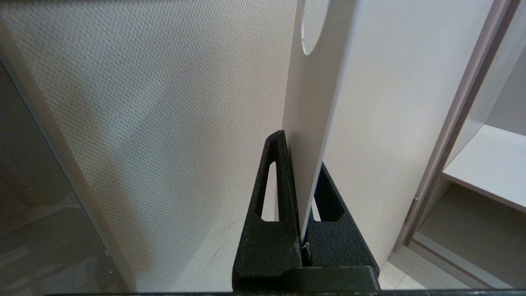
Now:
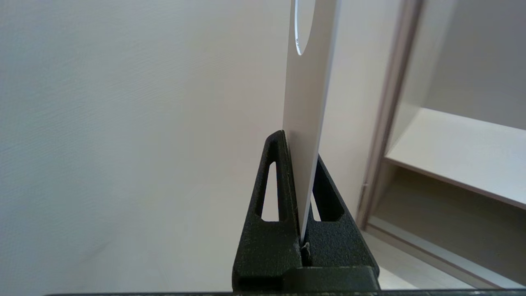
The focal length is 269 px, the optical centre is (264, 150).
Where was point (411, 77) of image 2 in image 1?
[483, 91]
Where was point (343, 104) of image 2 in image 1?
[416, 113]
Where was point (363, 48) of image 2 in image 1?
[445, 57]
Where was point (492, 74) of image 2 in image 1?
out of view
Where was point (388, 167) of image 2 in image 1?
[443, 182]
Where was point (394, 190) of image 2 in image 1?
[442, 208]
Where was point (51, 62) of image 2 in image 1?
[218, 49]
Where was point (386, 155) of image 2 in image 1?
[443, 170]
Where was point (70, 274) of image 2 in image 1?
[187, 244]
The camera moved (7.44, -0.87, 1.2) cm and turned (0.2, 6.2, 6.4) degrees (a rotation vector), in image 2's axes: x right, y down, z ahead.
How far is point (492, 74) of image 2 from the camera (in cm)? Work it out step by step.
Same point in image 1: out of view, so can't triangulate
Depth ~ 97.9 cm
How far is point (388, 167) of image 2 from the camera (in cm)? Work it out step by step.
Same point in image 1: (443, 182)
Lens distortion: small
With the camera's turn undone = (443, 182) rotated by (-0.2, -6.2, -6.4) degrees = (406, 164)
Parallax in x = 406 - 388 = 18 px
Pixels from centre = 406 - 264 = 142 px
Depth = (focal length * move right - pixels from centre * move ahead) / parallax = (269 * 7.44 - 142 * 1.2) / 18 = (2001.36 - 170.4) / 18 = 1830.96 / 18 = 101.7 cm
